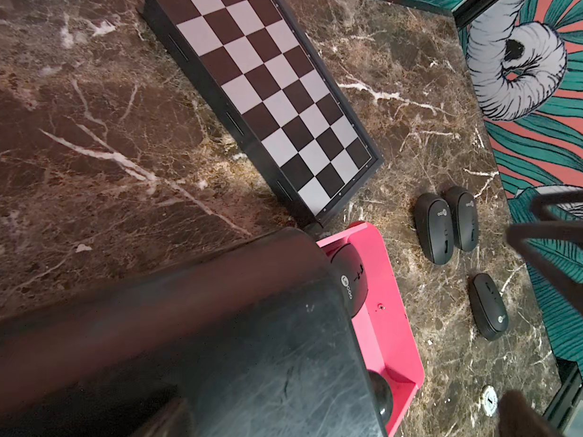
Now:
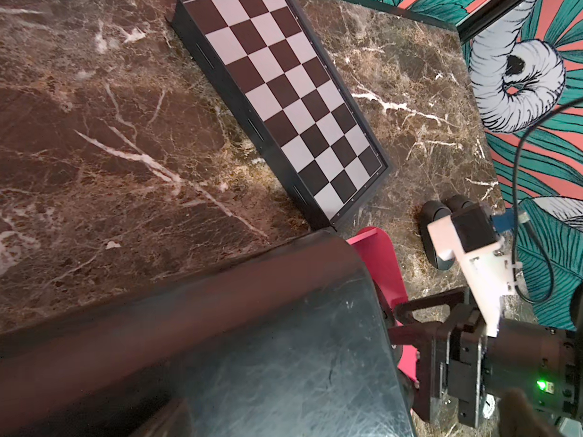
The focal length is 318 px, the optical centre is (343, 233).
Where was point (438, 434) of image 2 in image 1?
[437, 434]
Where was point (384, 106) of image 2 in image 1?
[376, 96]
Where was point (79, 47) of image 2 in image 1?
[43, 42]
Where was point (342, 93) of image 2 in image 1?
[327, 82]
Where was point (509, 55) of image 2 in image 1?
[508, 40]
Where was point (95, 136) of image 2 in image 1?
[62, 135]
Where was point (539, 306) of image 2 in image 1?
[543, 299]
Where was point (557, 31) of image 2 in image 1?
[557, 12]
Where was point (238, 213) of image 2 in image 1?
[219, 211]
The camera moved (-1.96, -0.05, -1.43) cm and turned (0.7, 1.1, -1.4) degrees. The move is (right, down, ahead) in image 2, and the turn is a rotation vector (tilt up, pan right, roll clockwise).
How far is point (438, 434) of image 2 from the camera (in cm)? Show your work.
Same point in image 1: (437, 434)
Lens distortion: small, but non-square pixels can throw off triangulation
Estimated depth ≈ 42.7 cm
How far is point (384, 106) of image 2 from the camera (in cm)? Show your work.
Same point in image 1: (376, 96)
Lens distortion: small, but non-square pixels can throw off triangulation
Estimated depth ≈ 46.6 cm
